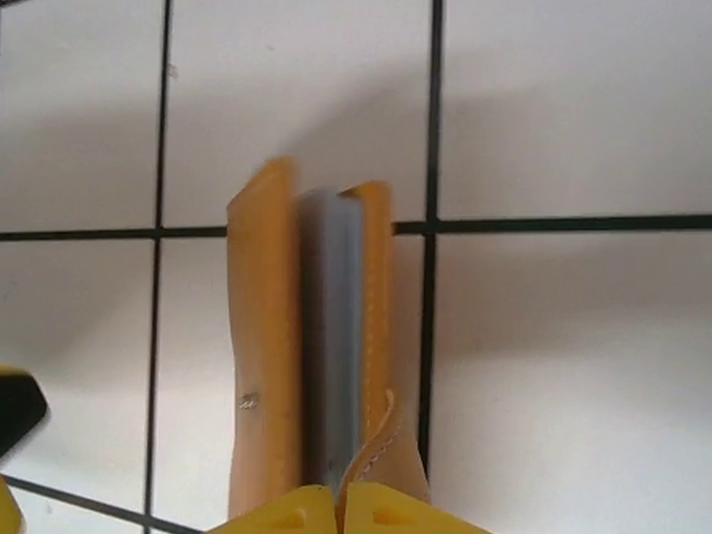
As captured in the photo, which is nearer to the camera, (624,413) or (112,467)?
(624,413)

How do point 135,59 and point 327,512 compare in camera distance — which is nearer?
point 327,512

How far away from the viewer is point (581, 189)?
0.15 meters

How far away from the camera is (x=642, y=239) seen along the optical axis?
14.8 cm

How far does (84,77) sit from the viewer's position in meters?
0.24

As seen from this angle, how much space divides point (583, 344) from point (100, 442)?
6.70 inches

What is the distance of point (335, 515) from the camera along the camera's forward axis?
0.256 ft

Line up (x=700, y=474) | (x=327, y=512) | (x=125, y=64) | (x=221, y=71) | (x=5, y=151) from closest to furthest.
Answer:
(x=327, y=512), (x=700, y=474), (x=221, y=71), (x=125, y=64), (x=5, y=151)

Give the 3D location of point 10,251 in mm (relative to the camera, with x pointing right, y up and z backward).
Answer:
(-143, 6, -253)

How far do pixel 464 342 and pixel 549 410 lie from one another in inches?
1.04

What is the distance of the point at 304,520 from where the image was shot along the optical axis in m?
0.08

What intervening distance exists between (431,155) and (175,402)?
0.12m

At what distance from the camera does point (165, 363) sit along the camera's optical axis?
0.21 m

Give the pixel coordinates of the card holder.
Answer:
(266, 331)

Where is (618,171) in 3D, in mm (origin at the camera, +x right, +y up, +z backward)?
(61, 22, -151)

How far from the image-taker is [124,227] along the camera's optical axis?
224mm

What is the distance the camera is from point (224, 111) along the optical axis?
0.21 m

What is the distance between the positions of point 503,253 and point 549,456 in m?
0.05
